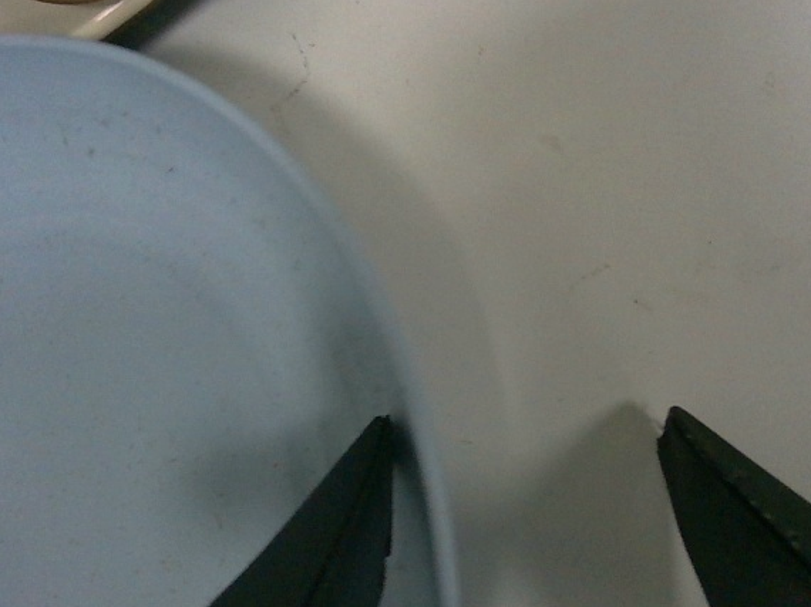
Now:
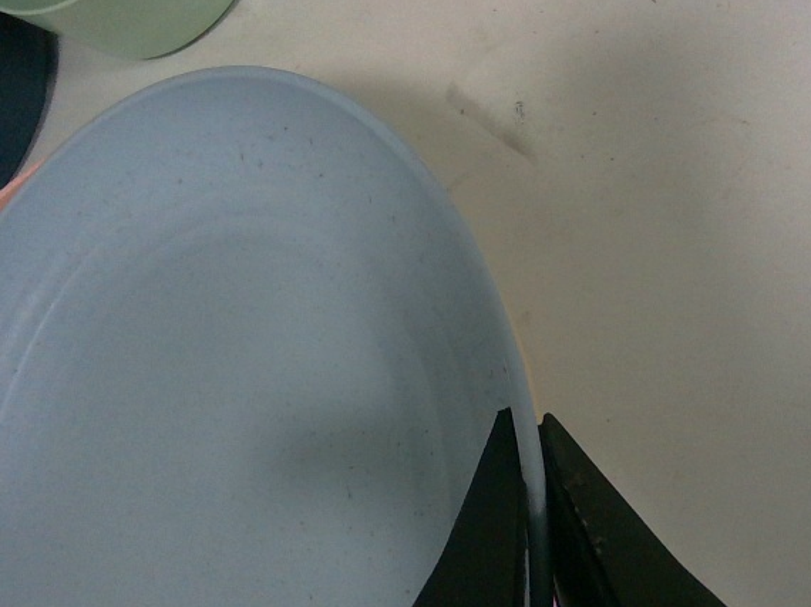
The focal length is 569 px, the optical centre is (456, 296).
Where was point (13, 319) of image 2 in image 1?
out of view
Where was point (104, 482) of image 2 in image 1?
out of view
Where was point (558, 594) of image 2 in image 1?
on the gripper
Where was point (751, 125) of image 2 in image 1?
out of view
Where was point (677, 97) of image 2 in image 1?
out of view
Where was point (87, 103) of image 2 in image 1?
out of view
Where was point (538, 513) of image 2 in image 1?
on the gripper
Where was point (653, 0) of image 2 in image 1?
out of view
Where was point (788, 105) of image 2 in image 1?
out of view
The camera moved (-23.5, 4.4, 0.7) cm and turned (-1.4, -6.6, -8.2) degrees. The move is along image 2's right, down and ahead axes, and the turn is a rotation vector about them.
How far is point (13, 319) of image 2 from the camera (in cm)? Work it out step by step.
In image 1: out of view, so can't triangulate
Estimated depth ≈ 18.1 cm
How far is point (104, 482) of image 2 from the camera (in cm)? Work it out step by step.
In image 1: out of view, so can't triangulate
Estimated depth ≈ 16.5 cm
